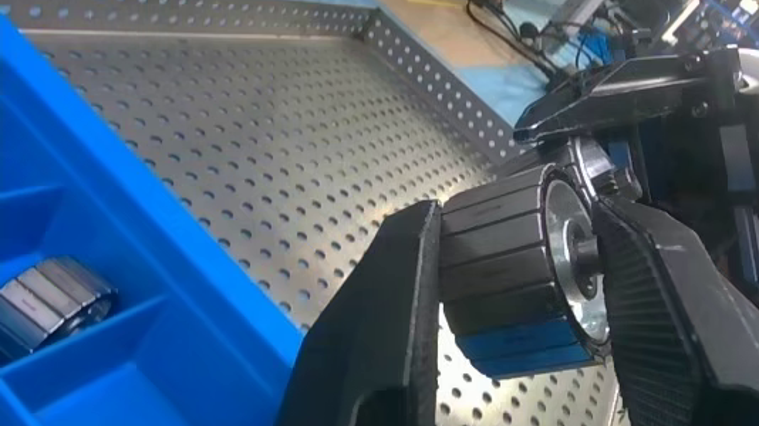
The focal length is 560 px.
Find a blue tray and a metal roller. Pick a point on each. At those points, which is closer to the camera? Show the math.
Blue tray: at (152, 405), depth ~ 18.5 cm
Metal roller: at (519, 261), depth ~ 9.1 cm
Comparison: 9.1 < 18.5
Closer to the camera: metal roller
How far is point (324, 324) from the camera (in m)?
0.068
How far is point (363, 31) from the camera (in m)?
0.595
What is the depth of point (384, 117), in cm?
48.1
